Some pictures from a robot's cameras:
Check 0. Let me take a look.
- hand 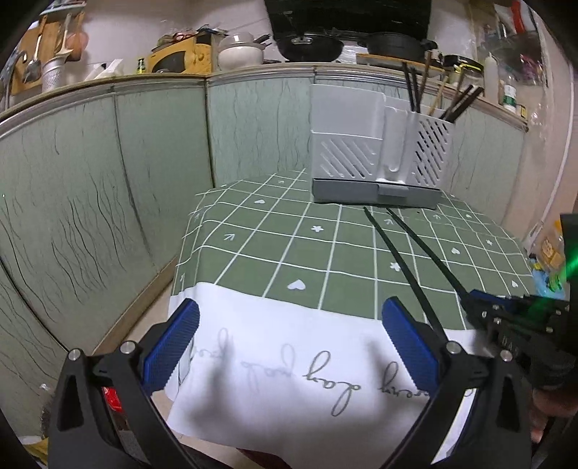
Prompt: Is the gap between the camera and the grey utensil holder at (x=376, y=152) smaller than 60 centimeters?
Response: yes

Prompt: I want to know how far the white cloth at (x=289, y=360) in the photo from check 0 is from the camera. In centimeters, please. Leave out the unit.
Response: 13.5

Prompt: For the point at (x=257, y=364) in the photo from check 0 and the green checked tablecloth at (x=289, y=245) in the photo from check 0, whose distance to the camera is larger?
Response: green checked tablecloth at (x=289, y=245) in the photo from check 0

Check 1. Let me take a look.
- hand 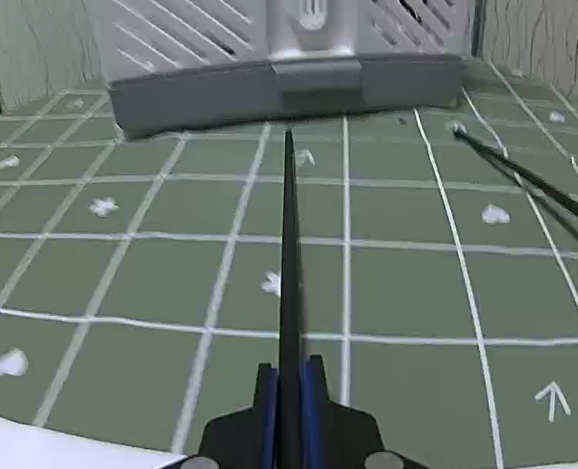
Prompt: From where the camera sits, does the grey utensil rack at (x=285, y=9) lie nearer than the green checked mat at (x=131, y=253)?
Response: no

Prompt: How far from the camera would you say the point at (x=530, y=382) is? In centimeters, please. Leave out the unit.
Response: 14.0

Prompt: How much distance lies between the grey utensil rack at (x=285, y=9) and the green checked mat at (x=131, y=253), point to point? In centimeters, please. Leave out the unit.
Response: 17.2

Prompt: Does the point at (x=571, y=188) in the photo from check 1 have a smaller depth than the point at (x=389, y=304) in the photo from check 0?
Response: no

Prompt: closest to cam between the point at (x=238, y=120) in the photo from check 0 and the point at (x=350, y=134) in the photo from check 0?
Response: point at (x=350, y=134) in the photo from check 0

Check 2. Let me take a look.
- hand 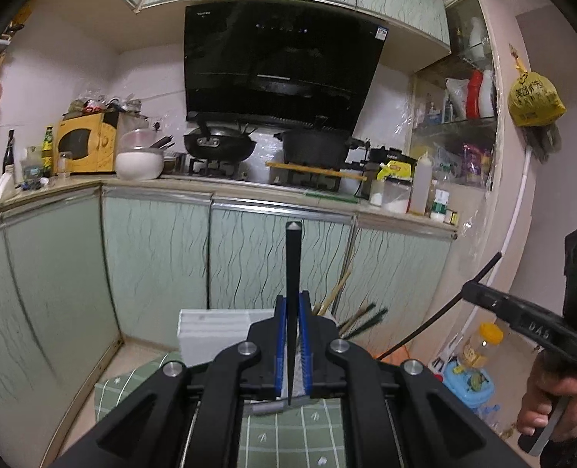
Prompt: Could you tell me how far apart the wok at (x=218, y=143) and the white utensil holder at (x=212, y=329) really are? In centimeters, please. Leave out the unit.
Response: 72.6

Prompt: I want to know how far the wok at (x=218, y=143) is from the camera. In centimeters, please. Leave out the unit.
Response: 82.0

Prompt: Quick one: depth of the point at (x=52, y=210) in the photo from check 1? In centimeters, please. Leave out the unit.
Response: 22.8

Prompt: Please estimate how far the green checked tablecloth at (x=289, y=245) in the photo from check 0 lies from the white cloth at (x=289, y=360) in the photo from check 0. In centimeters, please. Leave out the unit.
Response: 13.7

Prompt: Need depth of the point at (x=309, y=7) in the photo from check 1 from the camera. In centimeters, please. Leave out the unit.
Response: 26.3

